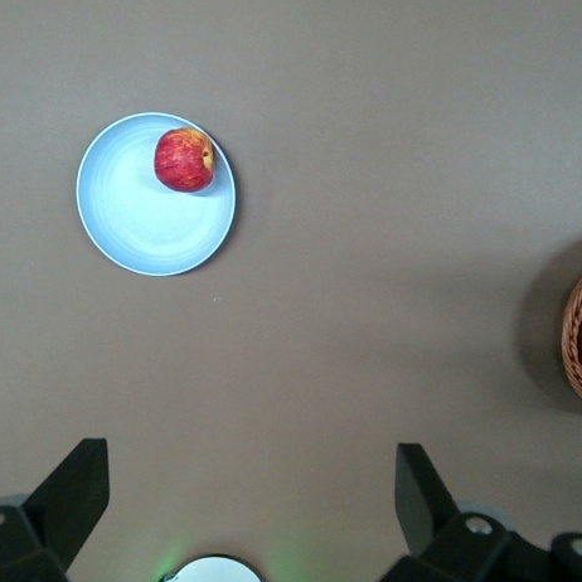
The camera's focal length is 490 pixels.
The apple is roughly 0.067 metres across.
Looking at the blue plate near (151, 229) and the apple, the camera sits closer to the apple.
